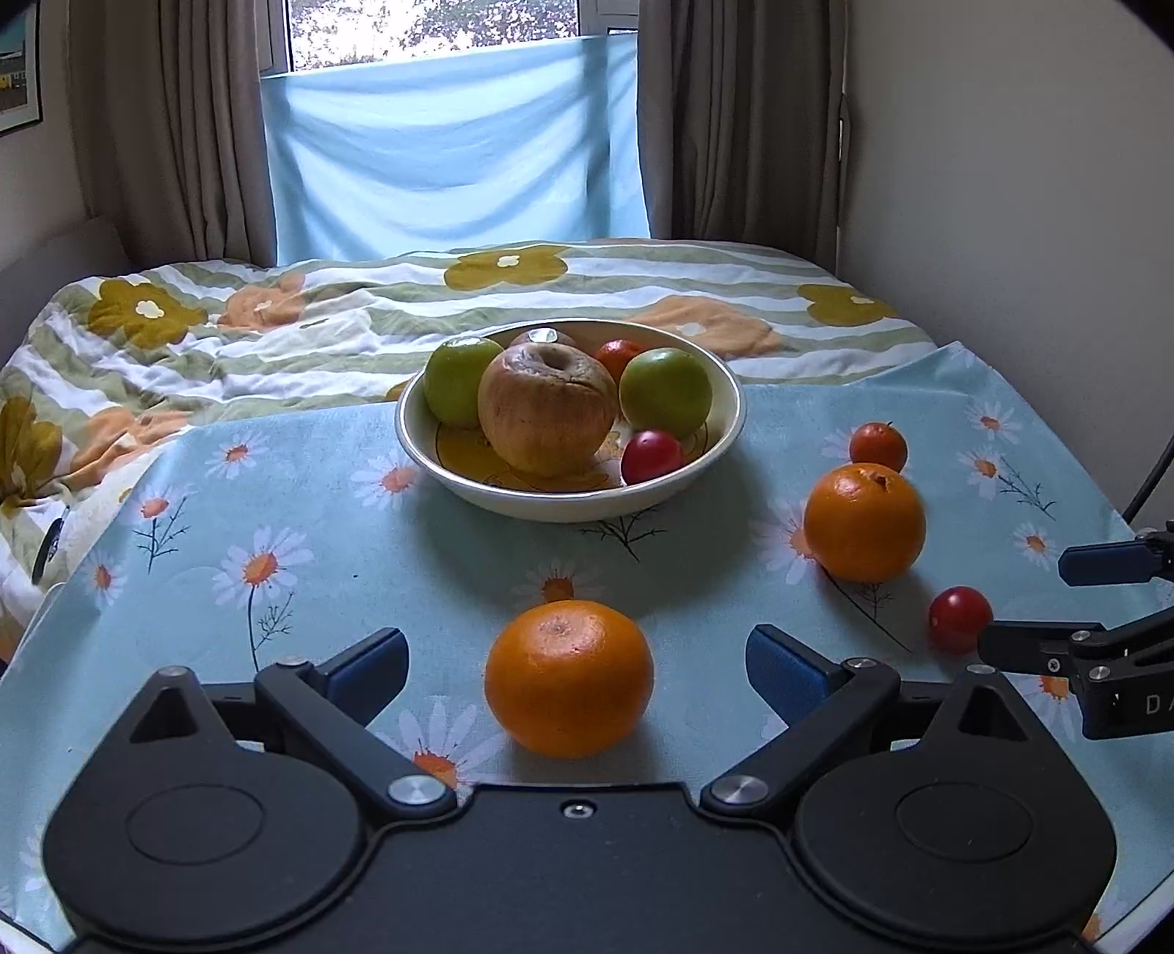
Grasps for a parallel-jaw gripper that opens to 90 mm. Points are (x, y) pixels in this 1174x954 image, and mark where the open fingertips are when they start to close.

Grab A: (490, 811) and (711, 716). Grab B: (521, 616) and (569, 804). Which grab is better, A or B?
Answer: B

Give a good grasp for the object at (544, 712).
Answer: [[461, 702], [677, 683]]

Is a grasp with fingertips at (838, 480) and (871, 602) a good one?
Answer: Yes

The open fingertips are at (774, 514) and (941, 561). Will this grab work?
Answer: Yes

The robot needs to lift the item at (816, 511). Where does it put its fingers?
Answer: [[786, 500], [934, 571]]

